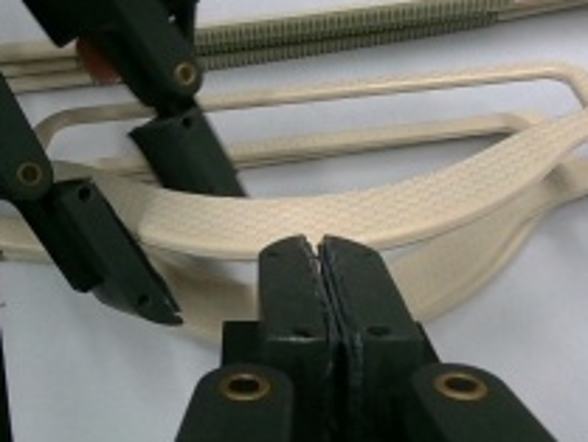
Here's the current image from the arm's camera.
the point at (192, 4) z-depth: 0.150 metres
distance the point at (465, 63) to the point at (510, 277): 0.084 metres
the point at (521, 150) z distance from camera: 0.132 metres
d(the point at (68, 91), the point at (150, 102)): 0.091 metres
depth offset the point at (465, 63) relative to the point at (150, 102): 0.069 metres
